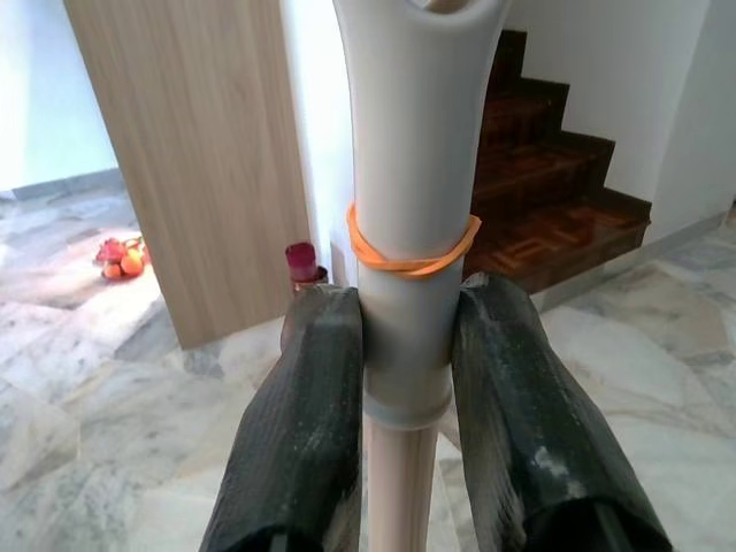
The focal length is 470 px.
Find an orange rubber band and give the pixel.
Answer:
[411,268]

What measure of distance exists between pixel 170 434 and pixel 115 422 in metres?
0.163

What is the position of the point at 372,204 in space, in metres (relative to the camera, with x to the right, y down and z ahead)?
(0.000, -0.012, 0.076)

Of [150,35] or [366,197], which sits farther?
[150,35]

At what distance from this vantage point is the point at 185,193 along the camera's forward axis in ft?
4.080

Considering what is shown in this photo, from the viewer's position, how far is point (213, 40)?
1.134 metres

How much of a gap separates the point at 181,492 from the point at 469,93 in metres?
1.154

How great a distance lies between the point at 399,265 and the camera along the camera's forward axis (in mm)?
78

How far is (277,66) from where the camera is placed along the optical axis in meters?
1.234

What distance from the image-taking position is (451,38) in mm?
61

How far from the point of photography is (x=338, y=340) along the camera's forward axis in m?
0.077

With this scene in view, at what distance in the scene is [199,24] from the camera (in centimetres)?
110.6

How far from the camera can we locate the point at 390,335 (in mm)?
88

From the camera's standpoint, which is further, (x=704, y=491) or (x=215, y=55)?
(x=215, y=55)

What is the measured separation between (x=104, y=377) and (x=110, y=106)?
2.456 feet

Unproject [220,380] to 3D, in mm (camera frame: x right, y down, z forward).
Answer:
(-423, 292, 1302)

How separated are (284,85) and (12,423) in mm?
1140
